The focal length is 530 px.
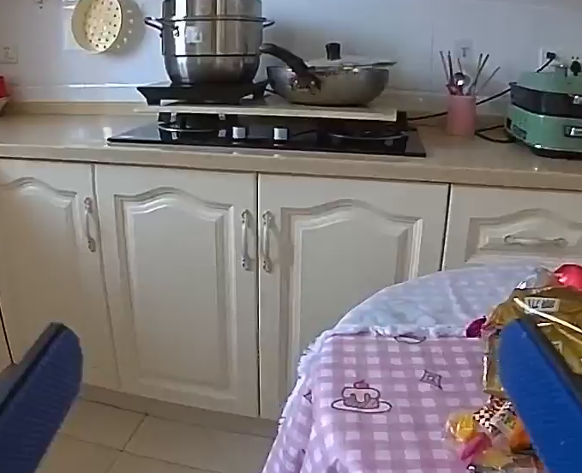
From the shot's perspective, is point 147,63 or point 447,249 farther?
point 147,63

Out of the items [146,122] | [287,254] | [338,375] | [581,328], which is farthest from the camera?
[146,122]

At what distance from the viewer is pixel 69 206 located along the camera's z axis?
4.016ft

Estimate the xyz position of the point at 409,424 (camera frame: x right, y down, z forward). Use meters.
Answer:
(0.103, 0.168, 0.438)

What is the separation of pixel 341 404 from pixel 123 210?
87.7cm

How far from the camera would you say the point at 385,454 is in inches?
15.82

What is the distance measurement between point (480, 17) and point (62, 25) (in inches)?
55.61

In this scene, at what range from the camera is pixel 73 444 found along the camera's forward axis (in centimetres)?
127.9

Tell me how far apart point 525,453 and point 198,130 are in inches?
43.16

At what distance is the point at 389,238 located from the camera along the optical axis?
109.2 cm

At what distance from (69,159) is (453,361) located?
100.8 centimetres

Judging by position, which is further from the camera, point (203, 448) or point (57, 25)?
point (57, 25)

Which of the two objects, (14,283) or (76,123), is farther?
(76,123)

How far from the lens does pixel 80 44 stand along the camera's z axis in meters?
1.613

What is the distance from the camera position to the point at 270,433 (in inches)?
53.73

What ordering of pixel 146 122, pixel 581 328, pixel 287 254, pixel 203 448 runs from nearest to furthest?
pixel 581 328, pixel 287 254, pixel 203 448, pixel 146 122

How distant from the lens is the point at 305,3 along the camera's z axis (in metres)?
1.469

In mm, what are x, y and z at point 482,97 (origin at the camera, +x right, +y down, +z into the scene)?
(564, -399, 1439)

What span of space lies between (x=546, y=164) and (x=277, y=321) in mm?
699

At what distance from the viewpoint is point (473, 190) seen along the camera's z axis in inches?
40.24

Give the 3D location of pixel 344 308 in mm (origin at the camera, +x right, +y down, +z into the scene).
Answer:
(118, 161, 1171)

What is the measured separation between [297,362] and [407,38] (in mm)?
957

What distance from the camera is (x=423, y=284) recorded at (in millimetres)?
704
